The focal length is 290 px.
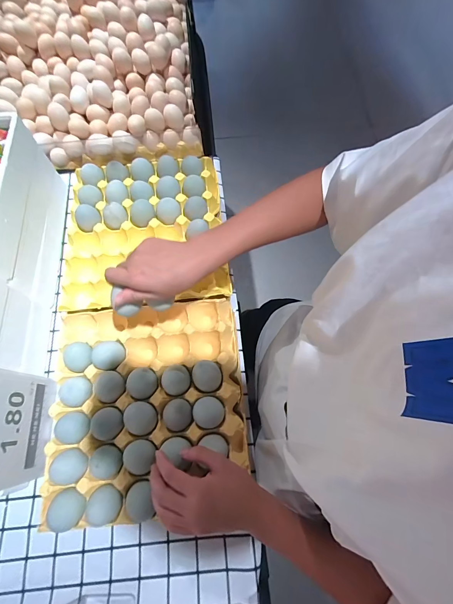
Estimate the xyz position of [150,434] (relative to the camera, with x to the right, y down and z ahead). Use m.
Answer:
(-0.107, 0.186, 0.410)

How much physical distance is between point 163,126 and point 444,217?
677mm

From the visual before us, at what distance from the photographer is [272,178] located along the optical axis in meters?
2.307

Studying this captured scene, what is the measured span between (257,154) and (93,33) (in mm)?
1665

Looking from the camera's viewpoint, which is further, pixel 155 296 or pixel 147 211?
pixel 147 211

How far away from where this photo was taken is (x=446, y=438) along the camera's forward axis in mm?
165

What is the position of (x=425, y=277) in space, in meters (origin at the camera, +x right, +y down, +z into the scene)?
(0.143, -0.018, 0.211)

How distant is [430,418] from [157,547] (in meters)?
0.438

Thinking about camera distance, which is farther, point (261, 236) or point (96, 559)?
point (96, 559)

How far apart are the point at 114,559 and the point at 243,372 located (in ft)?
1.075

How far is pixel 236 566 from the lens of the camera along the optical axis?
0.410 meters

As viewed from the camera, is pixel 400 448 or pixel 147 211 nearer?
pixel 400 448

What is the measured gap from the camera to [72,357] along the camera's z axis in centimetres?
43.2

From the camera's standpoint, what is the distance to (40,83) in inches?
27.86

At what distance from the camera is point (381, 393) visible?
22.4 cm

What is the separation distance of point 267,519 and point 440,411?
0.246m

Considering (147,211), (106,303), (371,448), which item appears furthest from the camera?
(147,211)

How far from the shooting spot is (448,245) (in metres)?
0.196

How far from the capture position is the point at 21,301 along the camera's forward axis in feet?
1.559

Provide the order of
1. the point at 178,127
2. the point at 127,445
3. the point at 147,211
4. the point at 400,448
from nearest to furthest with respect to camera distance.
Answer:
the point at 400,448
the point at 127,445
the point at 147,211
the point at 178,127

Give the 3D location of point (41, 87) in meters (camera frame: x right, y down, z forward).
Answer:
(-0.433, -0.502, 0.684)

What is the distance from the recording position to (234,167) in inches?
80.97

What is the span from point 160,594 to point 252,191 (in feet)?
7.366
